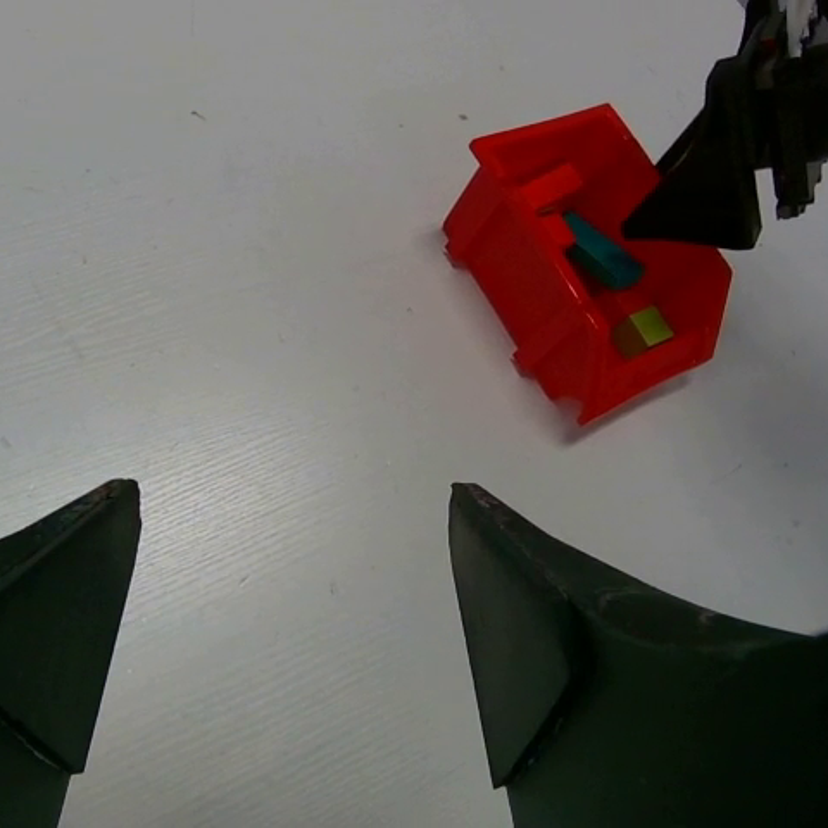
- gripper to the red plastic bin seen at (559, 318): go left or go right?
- Right.
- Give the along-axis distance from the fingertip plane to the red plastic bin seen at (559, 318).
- Approximately 21.9 cm.
